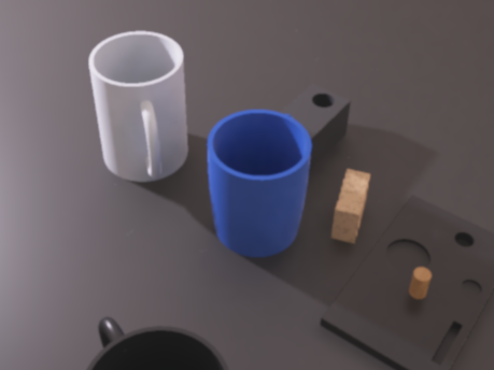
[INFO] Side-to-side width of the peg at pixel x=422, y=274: 0.013 m
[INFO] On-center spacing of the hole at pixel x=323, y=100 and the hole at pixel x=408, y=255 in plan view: 0.171 m
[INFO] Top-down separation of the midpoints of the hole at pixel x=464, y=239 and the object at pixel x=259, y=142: 0.176 m
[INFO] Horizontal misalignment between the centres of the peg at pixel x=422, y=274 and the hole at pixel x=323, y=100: 0.205 m
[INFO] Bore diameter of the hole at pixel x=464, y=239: 0.016 m
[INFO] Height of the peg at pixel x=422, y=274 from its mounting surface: 0.023 m
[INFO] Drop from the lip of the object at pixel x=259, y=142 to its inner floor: 0.089 m
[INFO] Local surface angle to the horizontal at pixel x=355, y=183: 0°
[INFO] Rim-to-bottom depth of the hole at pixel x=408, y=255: 0.004 m
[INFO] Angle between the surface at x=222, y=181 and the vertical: 1°
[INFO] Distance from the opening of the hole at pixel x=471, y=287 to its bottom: 0.003 m
